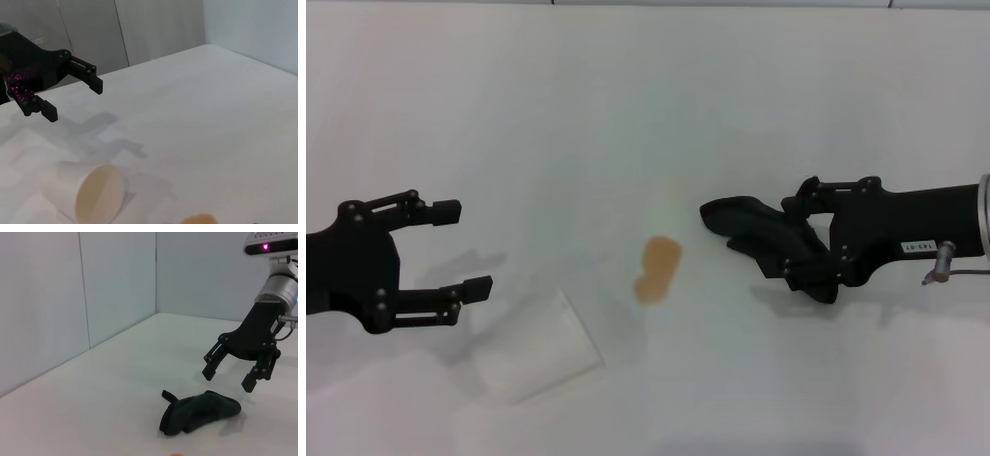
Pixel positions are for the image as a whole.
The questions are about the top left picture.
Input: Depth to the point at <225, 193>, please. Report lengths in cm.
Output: 34.1 centimeters
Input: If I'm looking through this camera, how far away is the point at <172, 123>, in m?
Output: 0.490 meters
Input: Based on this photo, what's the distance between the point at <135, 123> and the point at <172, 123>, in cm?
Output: 6.8 centimeters
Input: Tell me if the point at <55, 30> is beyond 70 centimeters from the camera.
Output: yes
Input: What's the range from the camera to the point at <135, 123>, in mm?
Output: 508 millimeters
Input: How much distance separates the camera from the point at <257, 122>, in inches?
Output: 18.0 inches
